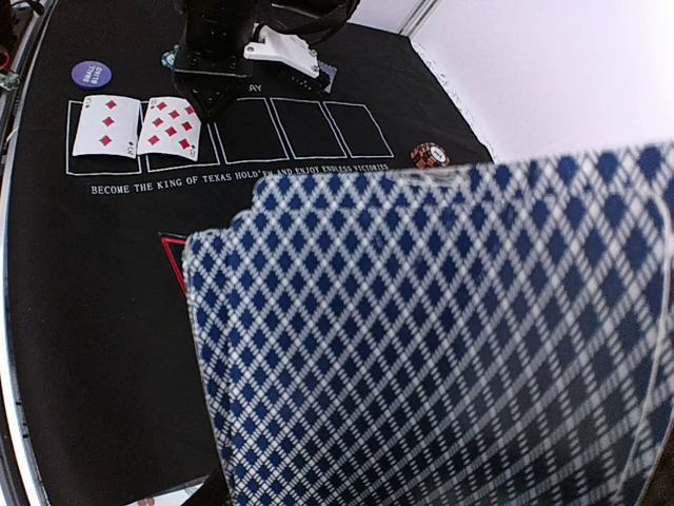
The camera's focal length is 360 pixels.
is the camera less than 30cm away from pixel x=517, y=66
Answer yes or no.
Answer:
No.
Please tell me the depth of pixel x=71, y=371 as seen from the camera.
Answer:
About 0.183m.
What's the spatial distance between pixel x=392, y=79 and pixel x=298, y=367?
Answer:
About 0.602m.
